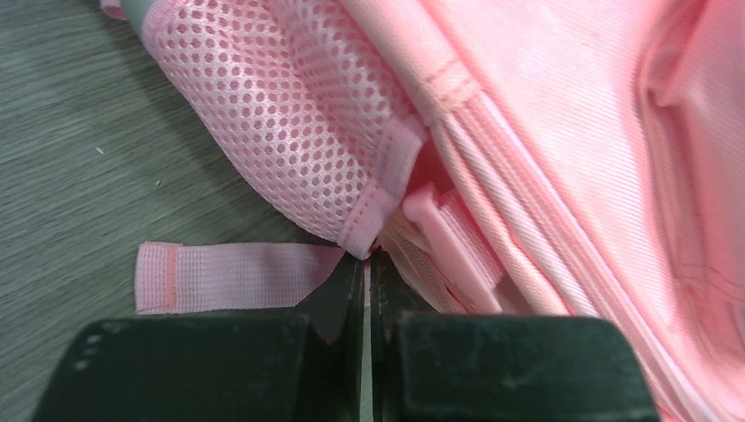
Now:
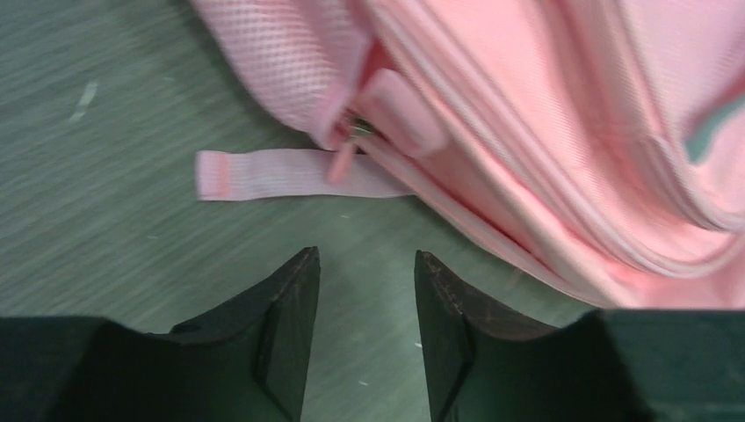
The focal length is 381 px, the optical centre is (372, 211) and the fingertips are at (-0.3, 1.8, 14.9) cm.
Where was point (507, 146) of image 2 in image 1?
[598, 306]
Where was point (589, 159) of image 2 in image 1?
[678, 313]
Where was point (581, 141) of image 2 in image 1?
[671, 291]
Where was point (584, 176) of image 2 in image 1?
[677, 339]
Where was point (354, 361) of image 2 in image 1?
out of view
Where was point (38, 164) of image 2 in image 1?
out of view
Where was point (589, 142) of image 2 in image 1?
[673, 288]
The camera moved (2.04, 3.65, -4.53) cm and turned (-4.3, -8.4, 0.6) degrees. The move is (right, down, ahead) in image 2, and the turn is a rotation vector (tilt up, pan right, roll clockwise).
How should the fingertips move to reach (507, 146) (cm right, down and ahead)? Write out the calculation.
Match in image 1: (598, 306)
Lens distortion: small
With the camera's turn undone = (598, 306) rotated by (4.3, 8.4, -0.6) degrees = (678, 282)
Shift in x = 678 - 507 = 171 px
Pixels from centre = 678 - 372 = 306 px
Depth = (focal length × move right - pixels from centre × move ahead) / shift = (381 × 2.04 - 306 × (-4.53)) / 171 = (777.24 - (-1386.18)) / 171 = 2163.42 / 171 = 12.7 cm
Right of the camera = (x - centre x) × depth / focal length = (507 - 372) × 12.7 / 381 = 4.5 cm
Down from the camera = (y - centre y) × depth / focal length = (146 - 211) × 12.7 / 381 = -2.2 cm
Offset = (right, down, depth) - fingertips = (4.5, -2.2, 12.7) - (-0.3, 1.8, 14.9) = (4.8, -4.0, -2.2) cm
Would closing now pinch that exact spot? no
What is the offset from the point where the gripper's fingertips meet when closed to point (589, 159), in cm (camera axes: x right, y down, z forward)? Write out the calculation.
Match in image 1: (678, 313)
Lens distortion: small
With the camera's turn undone = (678, 313) rotated by (4.3, 8.4, -0.6) degrees = (777, 291)
Shift in x = 777 - 589 = 188 px
Pixels from centre = 777 - 372 = 405 px
Depth = (focal length × move right - pixels from centre × move ahead) / shift = (381 × 2.04 - 405 × (-4.53)) / 188 = (777.24 - (-1834.65)) / 188 = 2611.89 / 188 = 13.9 cm
Right of the camera = (x - centre x) × depth / focal length = (589 - 372) × 13.9 / 381 = 7.9 cm
Down from the camera = (y - centre y) × depth / focal length = (159 - 211) × 13.9 / 381 = -1.9 cm
Offset = (right, down, depth) - fingertips = (7.9, -1.9, 13.9) - (-0.3, 1.8, 14.9) = (8.2, -3.7, -1.0) cm
Would closing now pinch that exact spot? no
